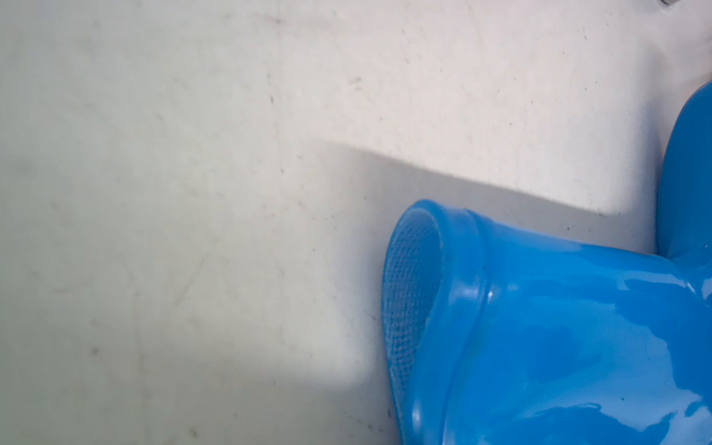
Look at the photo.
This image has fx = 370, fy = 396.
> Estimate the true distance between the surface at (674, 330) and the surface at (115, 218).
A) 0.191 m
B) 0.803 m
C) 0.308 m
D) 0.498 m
A
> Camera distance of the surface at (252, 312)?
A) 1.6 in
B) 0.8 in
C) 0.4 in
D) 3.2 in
D
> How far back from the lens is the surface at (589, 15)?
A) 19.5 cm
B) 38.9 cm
A
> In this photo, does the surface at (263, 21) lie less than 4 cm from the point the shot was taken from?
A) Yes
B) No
B
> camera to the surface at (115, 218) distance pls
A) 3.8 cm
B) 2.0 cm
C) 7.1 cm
C
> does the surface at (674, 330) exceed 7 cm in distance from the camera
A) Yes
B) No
A
